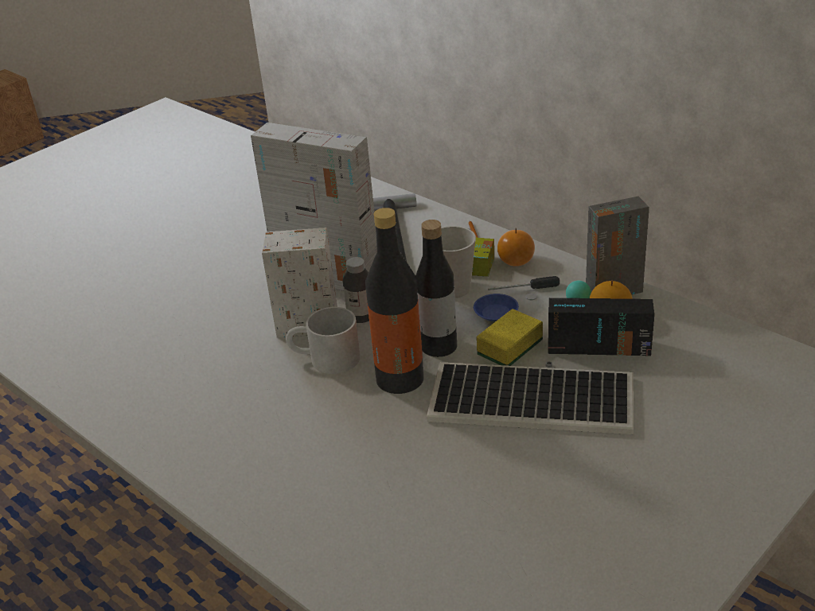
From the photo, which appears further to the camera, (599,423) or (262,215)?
(262,215)

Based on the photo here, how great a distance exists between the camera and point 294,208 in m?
1.782

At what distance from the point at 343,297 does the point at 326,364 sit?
213 millimetres

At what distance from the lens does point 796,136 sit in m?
1.824

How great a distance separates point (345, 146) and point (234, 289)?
370 mm

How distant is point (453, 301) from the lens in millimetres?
1625

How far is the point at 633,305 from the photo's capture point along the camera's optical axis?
160.5 centimetres

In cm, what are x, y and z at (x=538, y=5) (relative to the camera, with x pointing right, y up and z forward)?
(26.4, 60.6, 207.9)

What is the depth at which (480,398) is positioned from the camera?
154.9 cm

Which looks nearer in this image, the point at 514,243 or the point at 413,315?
the point at 413,315

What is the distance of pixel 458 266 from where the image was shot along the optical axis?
5.751 ft

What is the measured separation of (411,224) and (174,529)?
1.133 meters

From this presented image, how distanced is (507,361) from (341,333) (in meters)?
0.264

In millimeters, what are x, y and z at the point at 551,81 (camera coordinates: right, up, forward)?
(299, 467, 2148)

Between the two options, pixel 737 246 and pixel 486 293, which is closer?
pixel 486 293

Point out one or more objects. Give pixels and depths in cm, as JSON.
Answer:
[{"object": "bottle", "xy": [356, 289], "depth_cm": 171.8}]

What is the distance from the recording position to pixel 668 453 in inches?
57.13

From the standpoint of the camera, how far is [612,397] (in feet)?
5.022
